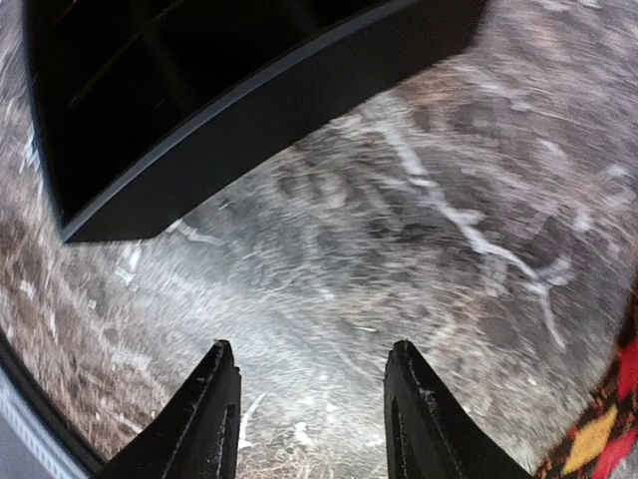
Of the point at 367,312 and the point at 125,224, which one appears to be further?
the point at 367,312

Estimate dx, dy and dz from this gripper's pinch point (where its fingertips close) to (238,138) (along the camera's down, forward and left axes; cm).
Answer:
(-7.6, 6.7, 3.3)

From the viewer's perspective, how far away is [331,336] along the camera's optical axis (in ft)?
0.618

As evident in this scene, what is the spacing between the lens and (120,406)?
0.224 m

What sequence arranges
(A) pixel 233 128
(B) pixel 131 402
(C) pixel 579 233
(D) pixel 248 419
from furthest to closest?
(B) pixel 131 402, (D) pixel 248 419, (C) pixel 579 233, (A) pixel 233 128

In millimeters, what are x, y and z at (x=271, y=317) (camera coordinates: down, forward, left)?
(45, 195, 22)

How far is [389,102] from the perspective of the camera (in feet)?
0.585

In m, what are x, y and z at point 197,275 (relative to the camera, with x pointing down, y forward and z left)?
(0.022, 0.204, 0.069)

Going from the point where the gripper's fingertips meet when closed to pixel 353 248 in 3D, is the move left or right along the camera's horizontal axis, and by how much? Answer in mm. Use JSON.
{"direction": "right", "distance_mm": 23}

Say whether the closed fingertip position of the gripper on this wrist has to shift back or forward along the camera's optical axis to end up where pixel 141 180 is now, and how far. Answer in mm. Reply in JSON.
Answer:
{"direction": "forward", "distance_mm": 51}

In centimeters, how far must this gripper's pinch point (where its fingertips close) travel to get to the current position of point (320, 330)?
11.1

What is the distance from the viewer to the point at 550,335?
16.2 cm

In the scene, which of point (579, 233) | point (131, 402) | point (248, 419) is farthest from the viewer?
point (131, 402)

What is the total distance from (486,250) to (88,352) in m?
0.296

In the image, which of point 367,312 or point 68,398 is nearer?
point 367,312

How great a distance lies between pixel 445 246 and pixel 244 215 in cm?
11.5

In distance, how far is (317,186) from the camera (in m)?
0.188

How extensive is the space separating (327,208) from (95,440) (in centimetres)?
29.2

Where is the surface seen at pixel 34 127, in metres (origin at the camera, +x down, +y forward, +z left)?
(-0.064, 0.142, 0.155)

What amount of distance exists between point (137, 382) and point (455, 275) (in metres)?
0.230

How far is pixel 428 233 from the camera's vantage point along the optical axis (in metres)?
0.176

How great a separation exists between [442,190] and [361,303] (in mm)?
76

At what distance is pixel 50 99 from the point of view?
0.152 meters

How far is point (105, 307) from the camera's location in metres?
0.222

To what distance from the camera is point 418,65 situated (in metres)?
0.161
